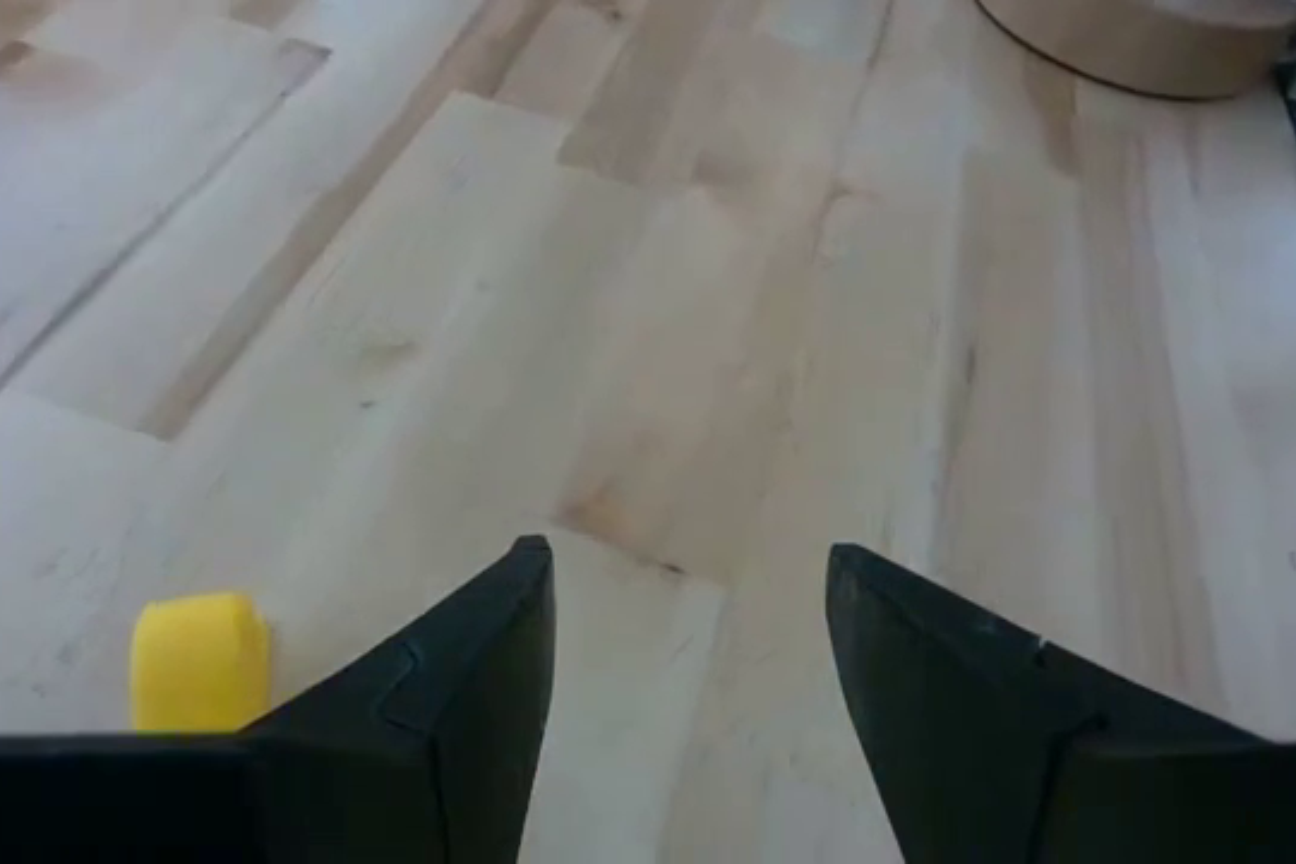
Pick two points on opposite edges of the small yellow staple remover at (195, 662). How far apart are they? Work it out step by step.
Physical span ~ 2.4 cm
Endpoints: (130, 662), (270, 662)
Span in the image = 270 - 130 = 140 px
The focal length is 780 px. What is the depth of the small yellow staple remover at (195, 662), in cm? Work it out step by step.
Distance from the camera = focal length * physical span / span in the image = 780 * 2.4 / 140 = 13.4 cm
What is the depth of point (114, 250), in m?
0.195
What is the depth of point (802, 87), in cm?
28.2
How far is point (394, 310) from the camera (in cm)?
19.7
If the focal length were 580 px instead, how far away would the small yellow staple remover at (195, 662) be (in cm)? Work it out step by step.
Distance from the camera = focal length * physical span / span in the image = 580 * 2.4 / 140 = 9.9 cm
